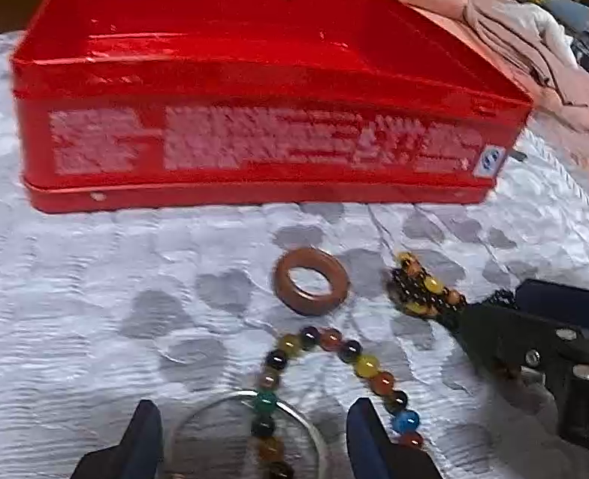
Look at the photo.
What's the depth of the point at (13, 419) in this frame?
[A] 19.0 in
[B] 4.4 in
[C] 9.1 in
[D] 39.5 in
[B]
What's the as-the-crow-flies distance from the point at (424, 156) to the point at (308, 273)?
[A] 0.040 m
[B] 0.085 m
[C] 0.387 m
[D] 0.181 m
[B]
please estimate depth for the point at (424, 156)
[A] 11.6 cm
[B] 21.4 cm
[B]
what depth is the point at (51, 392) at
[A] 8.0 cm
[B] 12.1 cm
[B]
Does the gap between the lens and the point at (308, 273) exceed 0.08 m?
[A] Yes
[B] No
[A]
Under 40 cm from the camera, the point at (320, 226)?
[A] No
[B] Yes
[B]
